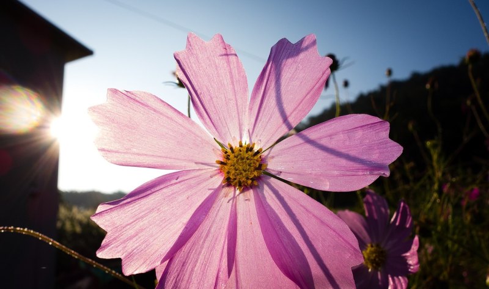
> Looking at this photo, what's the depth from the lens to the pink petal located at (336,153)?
113 millimetres
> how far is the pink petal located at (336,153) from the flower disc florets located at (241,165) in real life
33 millimetres
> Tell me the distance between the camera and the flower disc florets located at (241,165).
136 millimetres
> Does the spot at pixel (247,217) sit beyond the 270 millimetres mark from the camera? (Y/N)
N
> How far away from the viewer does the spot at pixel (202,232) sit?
120 millimetres
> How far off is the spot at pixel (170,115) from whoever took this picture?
119 millimetres
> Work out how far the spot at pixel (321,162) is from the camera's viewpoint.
117 millimetres
